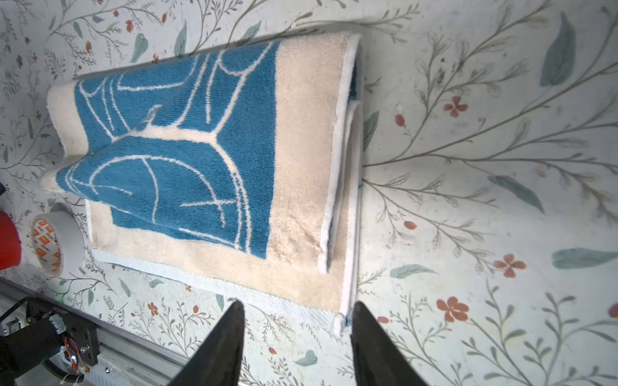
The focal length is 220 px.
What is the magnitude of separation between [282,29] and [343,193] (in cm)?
13.1

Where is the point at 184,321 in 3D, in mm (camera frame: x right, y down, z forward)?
(-153, 149, 265)

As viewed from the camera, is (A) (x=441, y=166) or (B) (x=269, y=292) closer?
(A) (x=441, y=166)

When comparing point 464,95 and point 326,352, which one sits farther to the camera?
point 326,352

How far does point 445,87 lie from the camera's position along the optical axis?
0.14 metres

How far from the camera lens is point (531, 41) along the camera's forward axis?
12.9 cm

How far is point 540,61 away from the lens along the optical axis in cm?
12.9

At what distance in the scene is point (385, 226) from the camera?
0.559 ft

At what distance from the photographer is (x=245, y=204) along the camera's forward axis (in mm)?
175

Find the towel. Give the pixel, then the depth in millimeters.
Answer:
(186, 150), 176 millimeters

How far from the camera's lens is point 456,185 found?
0.15 metres

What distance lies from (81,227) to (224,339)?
0.40m

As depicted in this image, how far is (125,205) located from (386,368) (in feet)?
0.88

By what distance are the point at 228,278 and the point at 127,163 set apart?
14.2 cm

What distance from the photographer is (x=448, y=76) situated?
0.14 m

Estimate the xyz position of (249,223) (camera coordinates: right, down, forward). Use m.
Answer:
(-0.049, 0.024, 0.178)

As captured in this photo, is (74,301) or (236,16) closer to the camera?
(236,16)

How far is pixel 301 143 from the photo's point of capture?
14.9 cm
